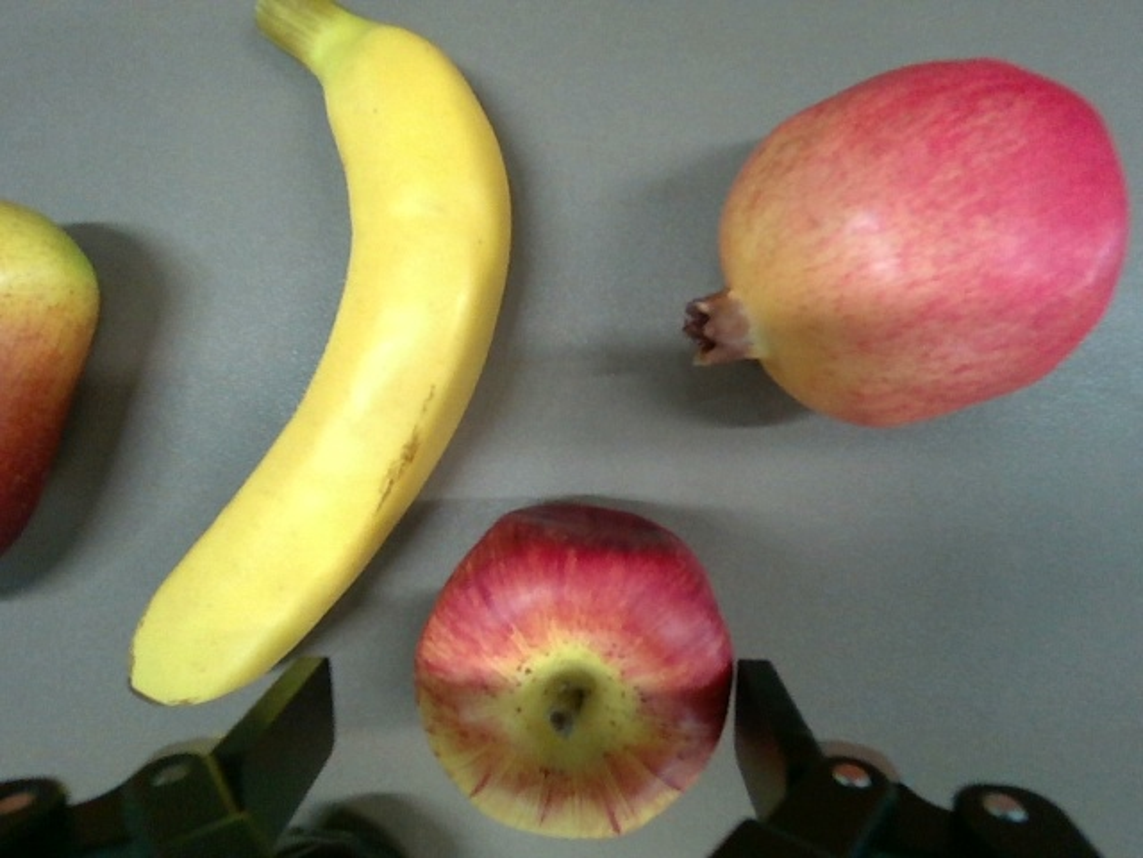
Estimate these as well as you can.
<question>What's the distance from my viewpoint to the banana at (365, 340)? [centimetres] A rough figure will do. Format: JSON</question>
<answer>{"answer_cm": 16}</answer>
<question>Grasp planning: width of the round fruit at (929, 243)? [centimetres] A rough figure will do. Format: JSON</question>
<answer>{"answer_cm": 7}</answer>
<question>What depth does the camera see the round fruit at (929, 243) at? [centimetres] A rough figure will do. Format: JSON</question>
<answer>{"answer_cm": 12}</answer>
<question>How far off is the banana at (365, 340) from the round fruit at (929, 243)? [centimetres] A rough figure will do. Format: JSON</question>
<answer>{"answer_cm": 12}</answer>
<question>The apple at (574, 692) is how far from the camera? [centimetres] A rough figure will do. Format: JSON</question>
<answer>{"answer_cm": 14}</answer>
